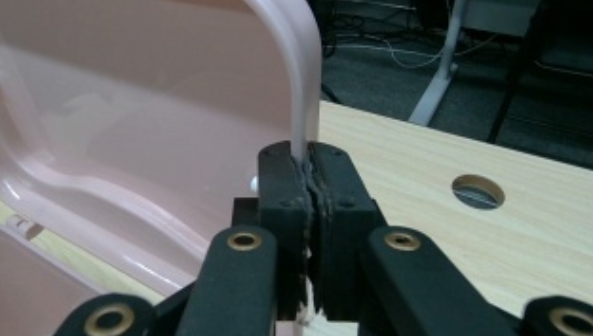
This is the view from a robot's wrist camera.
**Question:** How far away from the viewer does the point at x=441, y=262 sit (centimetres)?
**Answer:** 6.6

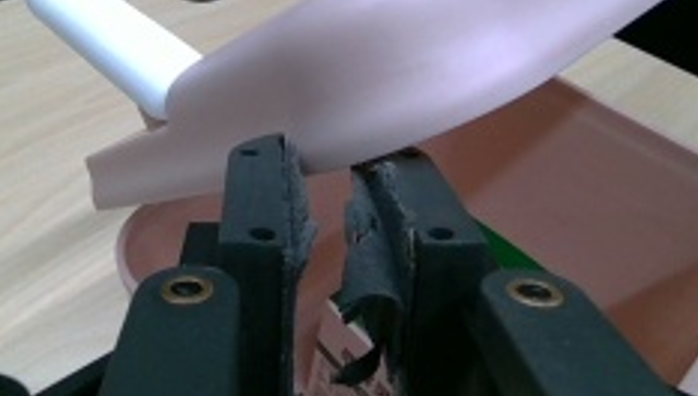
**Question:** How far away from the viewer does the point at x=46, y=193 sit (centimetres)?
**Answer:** 37.9

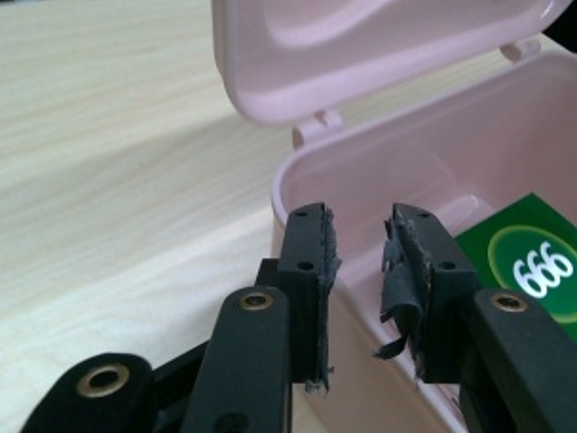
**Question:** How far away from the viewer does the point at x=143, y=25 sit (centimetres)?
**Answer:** 41.3

